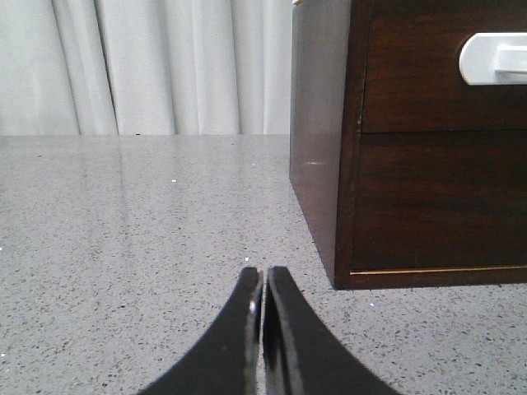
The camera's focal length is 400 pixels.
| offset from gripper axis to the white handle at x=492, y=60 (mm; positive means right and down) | (+136, -54) |
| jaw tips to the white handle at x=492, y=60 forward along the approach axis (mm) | 150 |
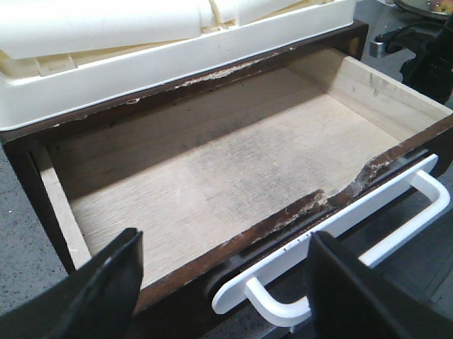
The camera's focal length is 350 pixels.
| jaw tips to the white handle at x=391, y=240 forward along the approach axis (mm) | 89 |
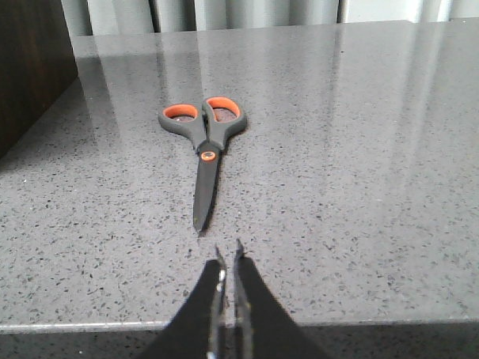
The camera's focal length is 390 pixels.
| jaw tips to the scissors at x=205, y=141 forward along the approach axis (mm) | 199 |
